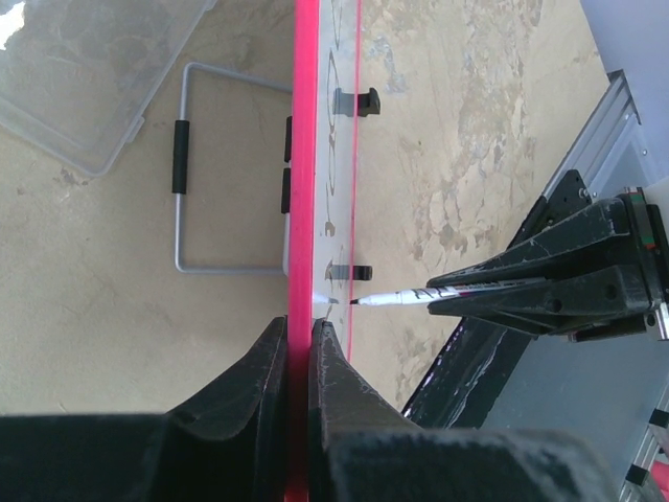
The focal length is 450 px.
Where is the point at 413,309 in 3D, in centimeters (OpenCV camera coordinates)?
(8.2, 6.0, 47.0)

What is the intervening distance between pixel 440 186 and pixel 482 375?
229 mm

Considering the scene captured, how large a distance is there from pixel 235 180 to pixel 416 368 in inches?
10.78

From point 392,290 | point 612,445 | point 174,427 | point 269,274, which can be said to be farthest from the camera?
point 612,445

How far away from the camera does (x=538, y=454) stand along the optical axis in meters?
0.03

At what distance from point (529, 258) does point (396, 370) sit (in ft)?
0.78

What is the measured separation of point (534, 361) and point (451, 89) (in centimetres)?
36.1

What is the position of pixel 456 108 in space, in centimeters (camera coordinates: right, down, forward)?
(13.2, -15.5, 49.0)

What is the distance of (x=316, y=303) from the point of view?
12.6 cm

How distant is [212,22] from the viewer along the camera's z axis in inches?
13.20

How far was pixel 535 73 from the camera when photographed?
0.57 meters

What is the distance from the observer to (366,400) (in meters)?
0.09

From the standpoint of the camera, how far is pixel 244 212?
14.06 inches

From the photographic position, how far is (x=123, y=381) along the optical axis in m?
0.31

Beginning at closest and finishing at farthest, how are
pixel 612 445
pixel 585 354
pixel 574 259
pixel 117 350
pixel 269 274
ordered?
pixel 574 259 < pixel 117 350 < pixel 269 274 < pixel 585 354 < pixel 612 445

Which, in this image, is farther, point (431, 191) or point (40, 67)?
point (431, 191)

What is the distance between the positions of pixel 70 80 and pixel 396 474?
0.33m

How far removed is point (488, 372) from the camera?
1.756ft

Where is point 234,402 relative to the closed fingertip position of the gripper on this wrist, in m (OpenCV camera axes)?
(-0.008, 0.002, -0.066)

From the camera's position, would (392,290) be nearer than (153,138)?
No

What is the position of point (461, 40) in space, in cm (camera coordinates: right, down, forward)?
(13.8, -22.9, 49.0)

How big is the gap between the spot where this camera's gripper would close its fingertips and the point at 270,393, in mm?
61

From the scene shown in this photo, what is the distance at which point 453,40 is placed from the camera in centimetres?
48.2

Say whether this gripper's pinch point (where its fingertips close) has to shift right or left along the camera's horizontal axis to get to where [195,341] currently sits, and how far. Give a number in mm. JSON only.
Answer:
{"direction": "left", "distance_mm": 95}

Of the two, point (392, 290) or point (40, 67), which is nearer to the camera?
point (40, 67)

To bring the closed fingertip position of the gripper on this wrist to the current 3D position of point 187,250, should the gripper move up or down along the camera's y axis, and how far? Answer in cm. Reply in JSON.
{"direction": "up", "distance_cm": 2.6}

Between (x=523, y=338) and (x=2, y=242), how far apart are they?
549 mm
